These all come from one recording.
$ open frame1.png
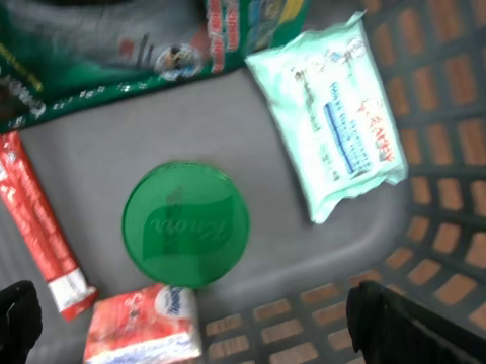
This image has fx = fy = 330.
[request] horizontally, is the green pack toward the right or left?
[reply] right
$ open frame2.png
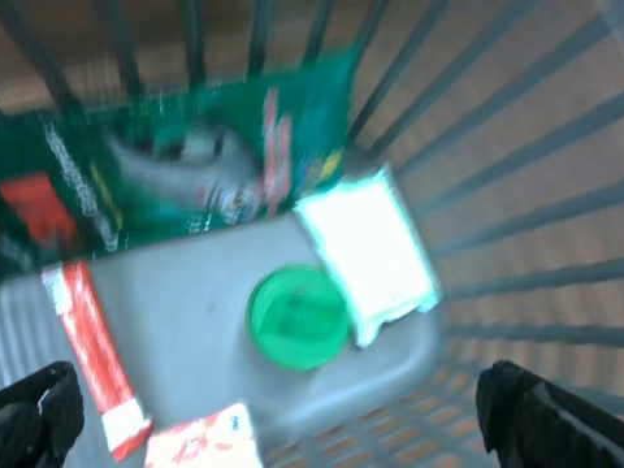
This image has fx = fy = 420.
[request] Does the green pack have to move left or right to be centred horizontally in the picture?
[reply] right
